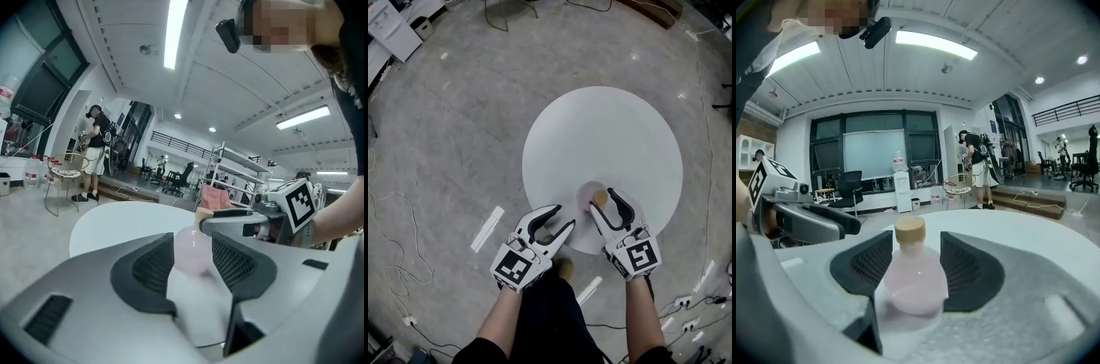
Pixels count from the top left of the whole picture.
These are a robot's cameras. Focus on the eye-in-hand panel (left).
Farther one, point (213,97) or point (183,179)? point (183,179)
Farther one, point (236,106) or point (291,148)? point (291,148)
Farther one, point (117,187) or point (176,205)? point (176,205)
Checking: how far is point (260,109) from my camera right now? Measure in meters. A rough figure will do. Just the number. 1.8
How far is point (176,205) to point (183,179)? Measure in meters. A rough figure will do. Just the number. 0.9
How far apart, point to point, are point (260,109) and point (117,187)? Measure in meters. A rough figure will do. Just the number. 3.9
How far from point (236,106) is point (213,97)? Measure in meters. A rough figure will do. Just the number. 0.6
